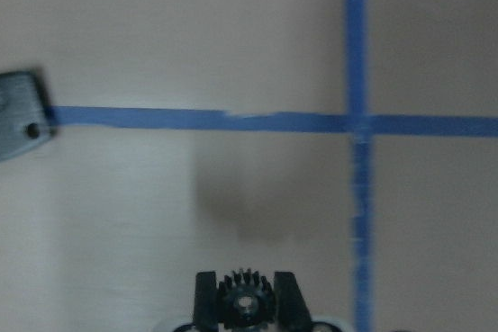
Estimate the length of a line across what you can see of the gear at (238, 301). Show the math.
True size: about 1.9 cm
Edge pixels: (218, 301), (275, 301)
Size in the image = 275 - 218 = 57 px
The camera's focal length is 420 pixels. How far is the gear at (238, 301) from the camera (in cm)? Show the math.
Distance = focal length * true size / size in the image = 420 * 1.9 / 57 = 14.0 cm
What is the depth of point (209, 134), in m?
0.207
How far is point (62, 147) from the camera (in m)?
0.211
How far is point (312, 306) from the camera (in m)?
0.217
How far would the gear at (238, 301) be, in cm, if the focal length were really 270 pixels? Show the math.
Distance = focal length * true size / size in the image = 270 * 1.9 / 57 = 9.0 cm
